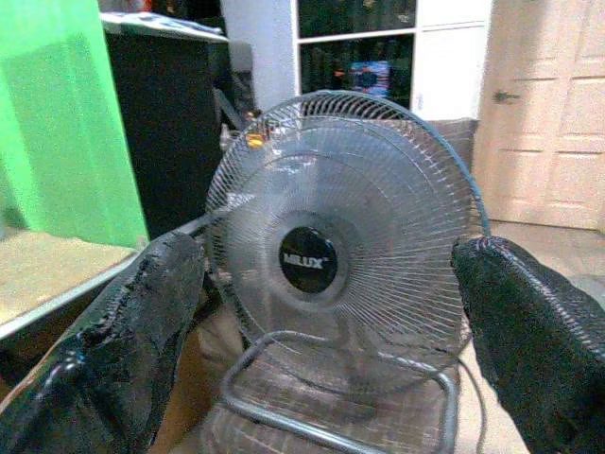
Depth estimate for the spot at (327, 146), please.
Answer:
around 47.9cm
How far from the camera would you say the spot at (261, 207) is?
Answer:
around 52.5cm
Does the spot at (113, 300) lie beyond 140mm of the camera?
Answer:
nope
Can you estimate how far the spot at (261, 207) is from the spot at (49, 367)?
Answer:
around 47.1cm
